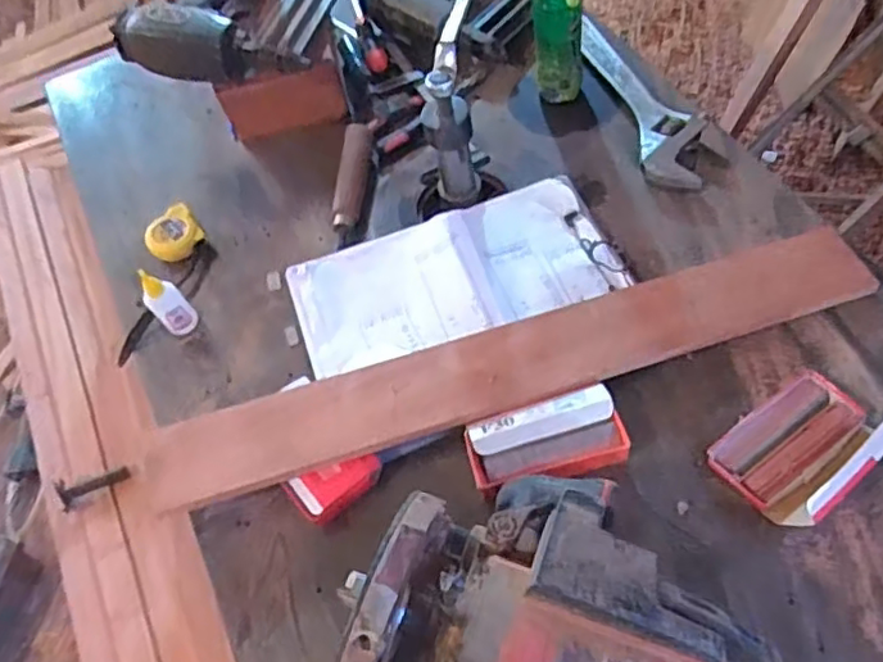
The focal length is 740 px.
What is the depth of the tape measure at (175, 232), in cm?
82.1
